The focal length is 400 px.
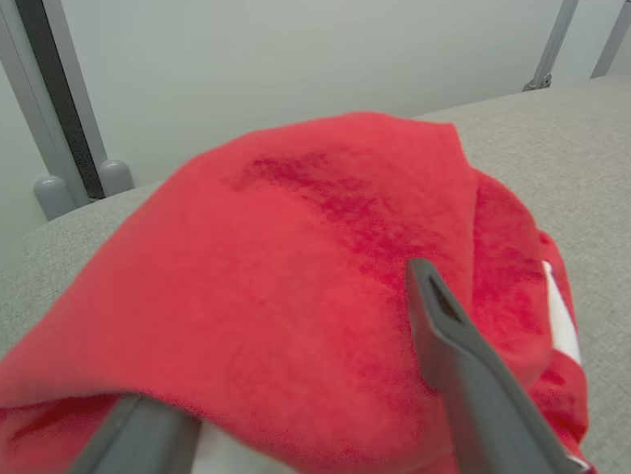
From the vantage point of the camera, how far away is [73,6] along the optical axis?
433 mm

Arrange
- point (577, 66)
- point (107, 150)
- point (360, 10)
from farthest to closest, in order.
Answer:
1. point (577, 66)
2. point (360, 10)
3. point (107, 150)

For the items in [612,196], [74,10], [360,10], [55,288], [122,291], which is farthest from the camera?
[360,10]

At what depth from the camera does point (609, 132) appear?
0.422 meters

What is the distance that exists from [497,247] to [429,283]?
0.059 m

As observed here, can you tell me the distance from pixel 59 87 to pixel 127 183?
149 millimetres

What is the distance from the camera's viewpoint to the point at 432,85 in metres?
0.813

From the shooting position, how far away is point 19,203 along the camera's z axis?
1.698 ft

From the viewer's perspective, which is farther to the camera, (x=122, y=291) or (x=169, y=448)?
(x=122, y=291)

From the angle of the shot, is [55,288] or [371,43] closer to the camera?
[55,288]

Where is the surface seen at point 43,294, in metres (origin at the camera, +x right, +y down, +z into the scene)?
(-0.173, 0.036, 0.251)

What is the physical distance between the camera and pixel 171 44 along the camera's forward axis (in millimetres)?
510

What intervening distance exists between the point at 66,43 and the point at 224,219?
1.583 feet

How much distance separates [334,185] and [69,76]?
0.491 metres

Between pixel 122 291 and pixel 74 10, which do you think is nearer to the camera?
pixel 122 291

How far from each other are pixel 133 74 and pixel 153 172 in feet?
0.474

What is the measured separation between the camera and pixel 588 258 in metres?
0.255

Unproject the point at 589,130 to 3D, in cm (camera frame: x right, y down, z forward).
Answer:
(30.6, -11.9, 42.5)

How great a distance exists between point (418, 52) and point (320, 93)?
0.723ft

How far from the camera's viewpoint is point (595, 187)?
32.5cm

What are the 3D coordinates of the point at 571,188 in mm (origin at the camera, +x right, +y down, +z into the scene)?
(216, -41, 323)

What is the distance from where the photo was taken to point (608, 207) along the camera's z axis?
302 millimetres

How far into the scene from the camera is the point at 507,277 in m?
0.132
